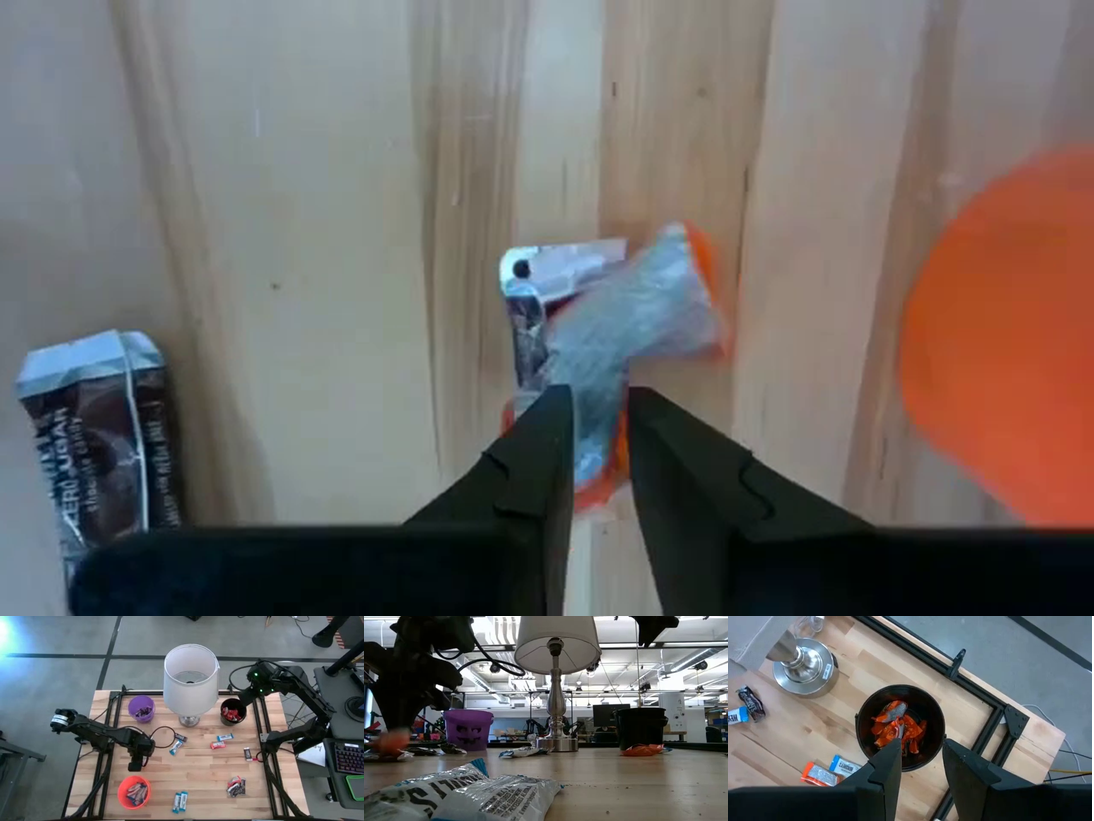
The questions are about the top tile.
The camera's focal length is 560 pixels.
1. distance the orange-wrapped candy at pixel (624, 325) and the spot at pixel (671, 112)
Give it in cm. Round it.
roughly 6 cm
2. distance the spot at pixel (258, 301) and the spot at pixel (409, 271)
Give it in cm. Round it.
roughly 4 cm
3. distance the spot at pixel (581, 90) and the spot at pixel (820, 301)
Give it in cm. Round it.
roughly 9 cm
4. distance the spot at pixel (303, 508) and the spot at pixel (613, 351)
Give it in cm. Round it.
roughly 9 cm
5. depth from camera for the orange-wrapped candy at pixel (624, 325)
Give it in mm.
roughly 120 mm
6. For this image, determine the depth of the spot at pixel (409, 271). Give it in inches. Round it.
roughly 5 in
